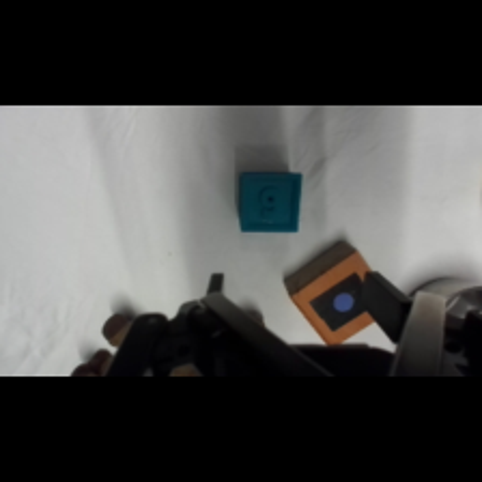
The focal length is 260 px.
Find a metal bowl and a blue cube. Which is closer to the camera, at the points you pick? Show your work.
Metal bowl: at (465, 302), depth ≈ 32.2 cm
Blue cube: at (267, 203), depth ≈ 24.7 cm
Depths: 24.7 < 32.2
Closer: blue cube
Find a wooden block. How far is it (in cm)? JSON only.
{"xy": [338, 300], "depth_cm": 28.6}
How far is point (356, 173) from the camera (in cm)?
29.0
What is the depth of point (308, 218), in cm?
30.1
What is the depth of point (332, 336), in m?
0.298
